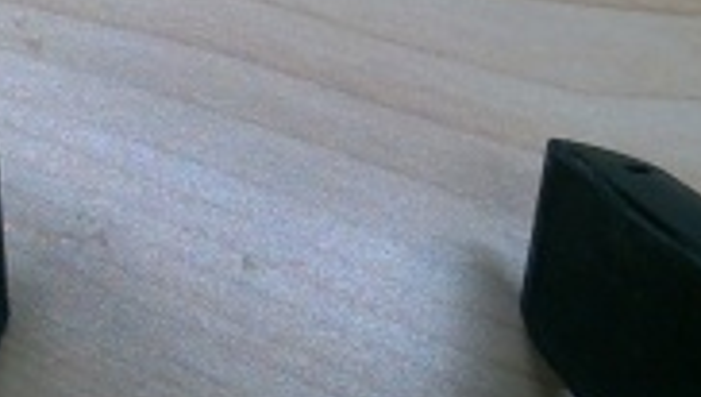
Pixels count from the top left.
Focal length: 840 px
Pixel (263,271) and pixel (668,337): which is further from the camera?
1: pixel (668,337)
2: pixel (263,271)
2
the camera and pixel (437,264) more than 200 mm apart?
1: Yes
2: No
2
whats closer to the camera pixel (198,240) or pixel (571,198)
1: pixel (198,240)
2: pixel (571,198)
2
